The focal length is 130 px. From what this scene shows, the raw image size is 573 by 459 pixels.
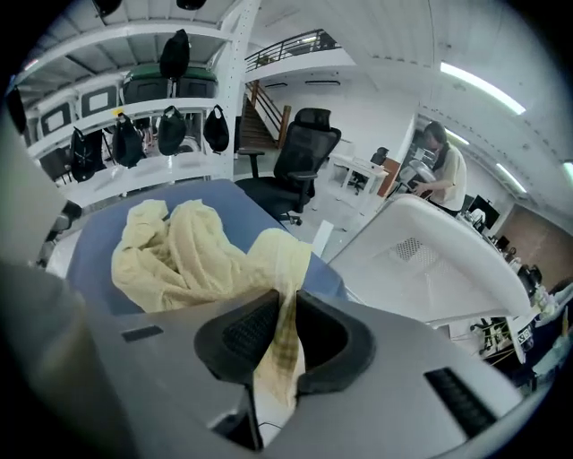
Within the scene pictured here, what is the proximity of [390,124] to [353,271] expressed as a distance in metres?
4.091

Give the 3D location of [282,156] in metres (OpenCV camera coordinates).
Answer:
(-0.054, -0.643, 1.190)

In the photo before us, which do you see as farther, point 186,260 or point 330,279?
point 330,279

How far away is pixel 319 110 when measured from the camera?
885mm

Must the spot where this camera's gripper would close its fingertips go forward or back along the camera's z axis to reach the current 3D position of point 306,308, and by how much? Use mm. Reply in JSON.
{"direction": "back", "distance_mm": 20}

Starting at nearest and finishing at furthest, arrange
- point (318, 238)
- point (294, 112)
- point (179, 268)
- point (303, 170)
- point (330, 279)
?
1. point (179, 268)
2. point (330, 279)
3. point (318, 238)
4. point (303, 170)
5. point (294, 112)

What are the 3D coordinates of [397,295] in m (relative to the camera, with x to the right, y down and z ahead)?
(0.231, 0.149, 0.223)

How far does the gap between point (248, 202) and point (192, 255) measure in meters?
0.303

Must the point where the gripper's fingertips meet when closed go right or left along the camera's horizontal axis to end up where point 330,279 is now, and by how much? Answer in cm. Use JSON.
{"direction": "right", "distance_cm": 10.0}

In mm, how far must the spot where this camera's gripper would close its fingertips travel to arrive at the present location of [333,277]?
216

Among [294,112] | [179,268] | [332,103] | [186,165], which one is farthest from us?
[294,112]

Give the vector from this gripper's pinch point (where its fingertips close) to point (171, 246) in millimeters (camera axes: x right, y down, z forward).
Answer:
(-183, -17, 72)

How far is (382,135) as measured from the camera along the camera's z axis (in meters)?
2.616

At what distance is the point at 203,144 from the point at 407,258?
159.9cm

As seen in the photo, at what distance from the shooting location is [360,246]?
0.213 m

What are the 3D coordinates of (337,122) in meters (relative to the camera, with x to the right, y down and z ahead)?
(1.353, -2.850, 3.117)

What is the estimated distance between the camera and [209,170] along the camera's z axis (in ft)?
2.620

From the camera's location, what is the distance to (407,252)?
5.67 inches

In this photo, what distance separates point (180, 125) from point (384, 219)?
0.855 meters

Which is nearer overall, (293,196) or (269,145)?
(293,196)

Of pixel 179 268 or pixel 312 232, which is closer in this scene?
pixel 179 268

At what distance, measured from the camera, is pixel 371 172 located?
1187mm

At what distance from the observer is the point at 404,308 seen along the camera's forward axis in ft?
0.750

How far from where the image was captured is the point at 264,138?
383.5 cm

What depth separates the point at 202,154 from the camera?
1.034m

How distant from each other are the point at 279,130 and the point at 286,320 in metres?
4.649

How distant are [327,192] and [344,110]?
2.636 meters
